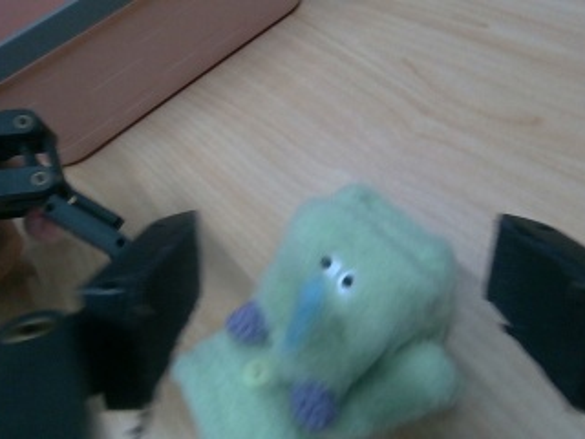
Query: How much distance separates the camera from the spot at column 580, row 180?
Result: About 189 millimetres
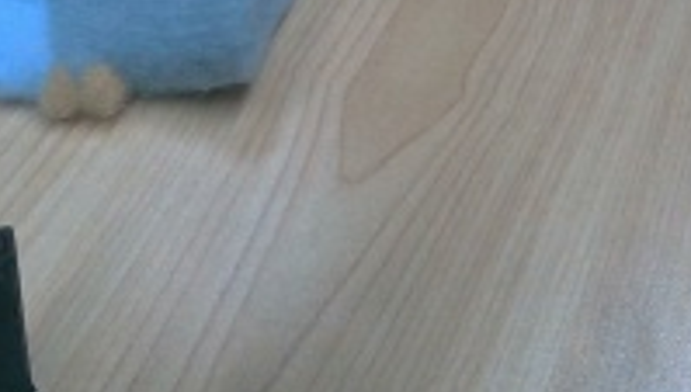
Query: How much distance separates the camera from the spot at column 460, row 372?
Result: About 125 millimetres
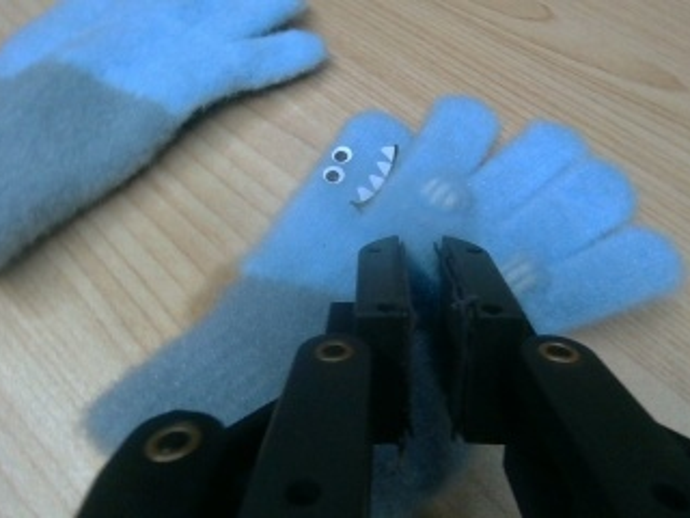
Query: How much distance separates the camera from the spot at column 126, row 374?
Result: About 109 millimetres
